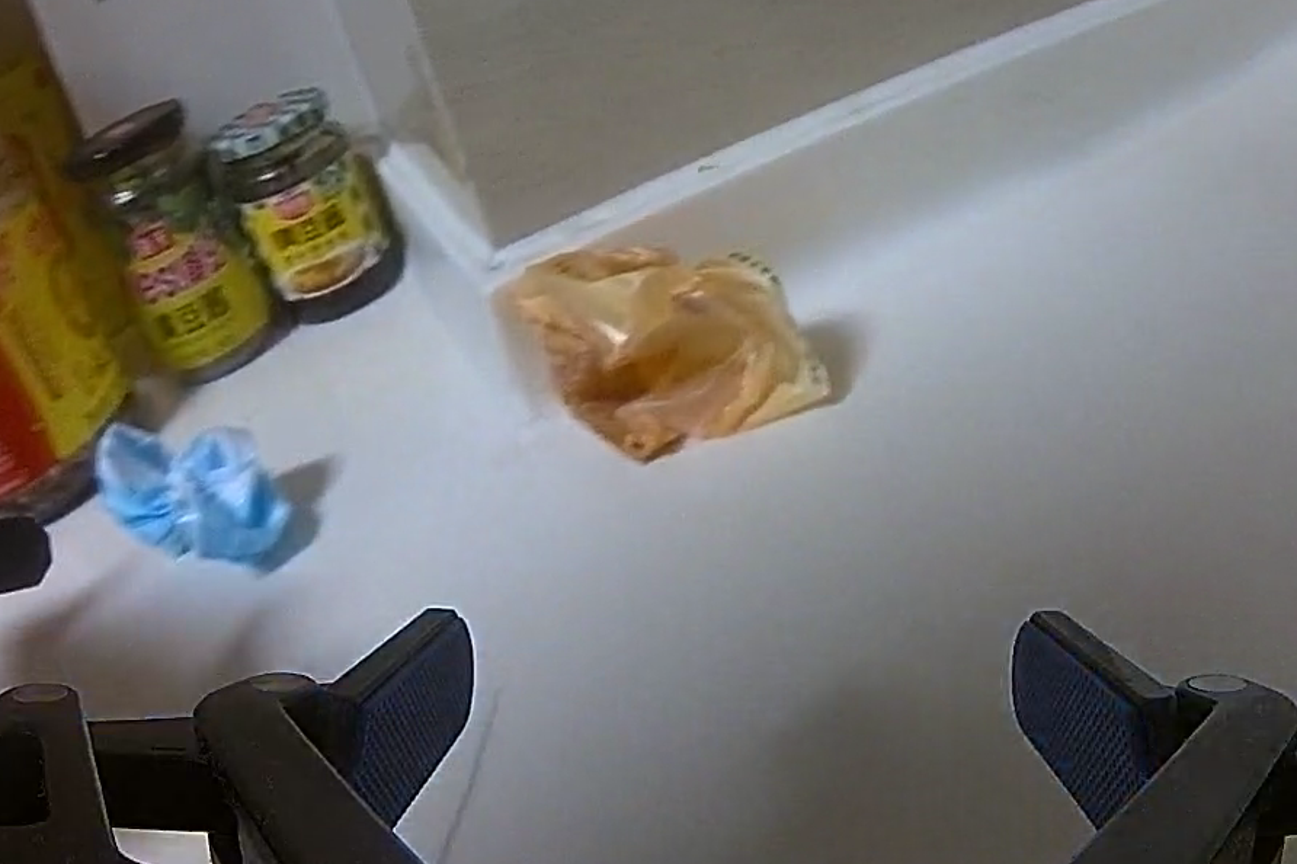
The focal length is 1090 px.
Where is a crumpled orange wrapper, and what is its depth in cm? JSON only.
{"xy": [666, 360], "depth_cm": 32.9}
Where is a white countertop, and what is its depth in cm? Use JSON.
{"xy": [1182, 454], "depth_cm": 28.5}
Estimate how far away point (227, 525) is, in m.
0.333
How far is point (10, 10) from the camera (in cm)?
48.1
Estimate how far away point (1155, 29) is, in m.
0.449
